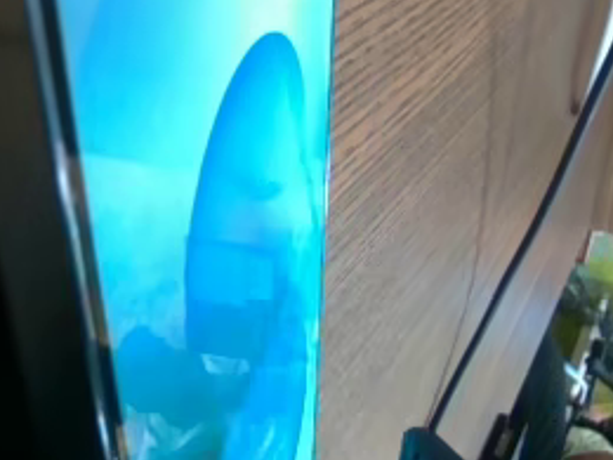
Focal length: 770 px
> Order the spot at pixel [310, 185] and the spot at pixel [515, 60] by distance to the camera: which is closest?
the spot at pixel [310, 185]
> How much distance separates the camera from the spot at pixel [548, 180]? A rough figure will do.
17 inches
> how far is the spot at pixel [222, 213] from the spot at pixel [439, 324] in real life
A rough figure will do.
8 inches
